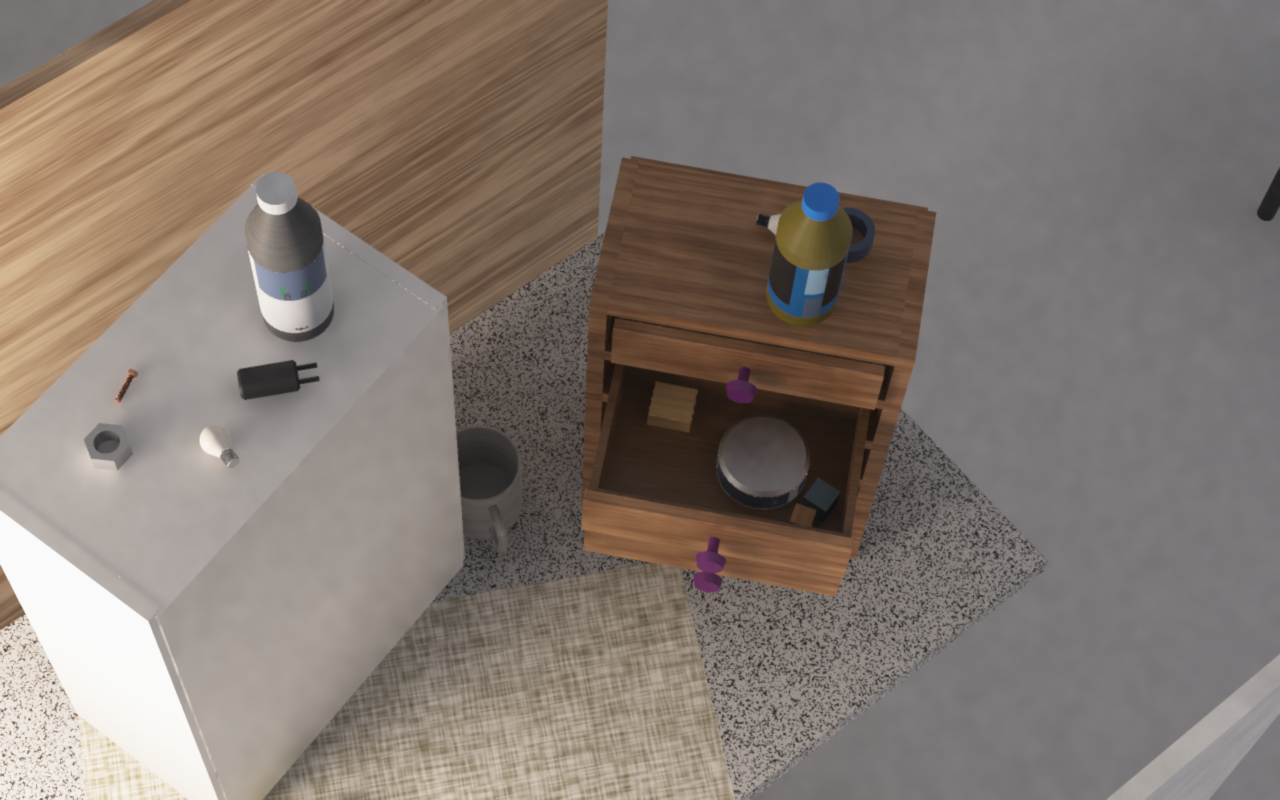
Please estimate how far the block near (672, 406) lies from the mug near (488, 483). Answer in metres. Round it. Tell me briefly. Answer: Close to 0.3 meters.
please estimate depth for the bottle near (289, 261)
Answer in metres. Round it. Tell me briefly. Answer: 1.8 meters or so.
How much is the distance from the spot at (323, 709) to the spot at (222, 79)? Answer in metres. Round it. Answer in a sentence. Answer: I'd say 0.6 meters.
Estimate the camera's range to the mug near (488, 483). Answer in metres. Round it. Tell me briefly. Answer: 2.4 meters.
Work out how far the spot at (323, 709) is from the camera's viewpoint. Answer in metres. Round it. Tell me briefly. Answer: Somewhere near 2.2 meters.
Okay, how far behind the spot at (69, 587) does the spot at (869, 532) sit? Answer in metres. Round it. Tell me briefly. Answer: About 0.6 meters.
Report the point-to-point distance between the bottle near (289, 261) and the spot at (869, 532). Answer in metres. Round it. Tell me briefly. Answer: Best guess: 0.9 meters.
